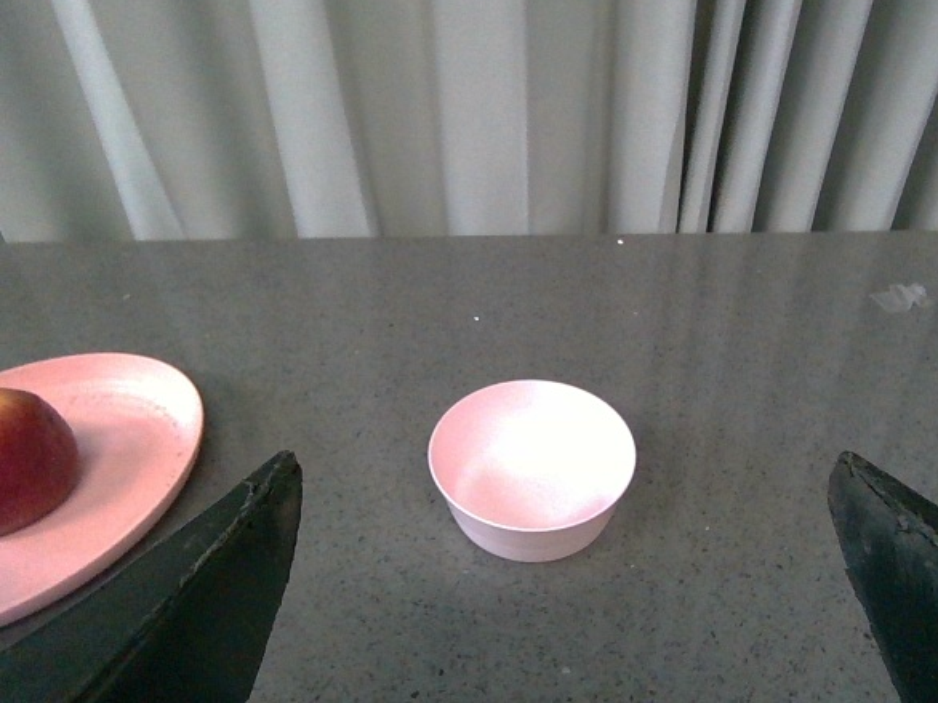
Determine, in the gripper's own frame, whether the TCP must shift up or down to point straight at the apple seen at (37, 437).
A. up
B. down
B. down
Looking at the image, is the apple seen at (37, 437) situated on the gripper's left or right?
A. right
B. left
B. left
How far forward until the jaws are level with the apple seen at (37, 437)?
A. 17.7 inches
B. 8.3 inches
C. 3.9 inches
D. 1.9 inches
B. 8.3 inches
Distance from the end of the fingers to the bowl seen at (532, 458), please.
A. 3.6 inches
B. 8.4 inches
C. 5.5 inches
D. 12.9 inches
D. 12.9 inches
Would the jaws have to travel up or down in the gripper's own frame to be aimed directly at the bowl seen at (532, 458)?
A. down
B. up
A. down
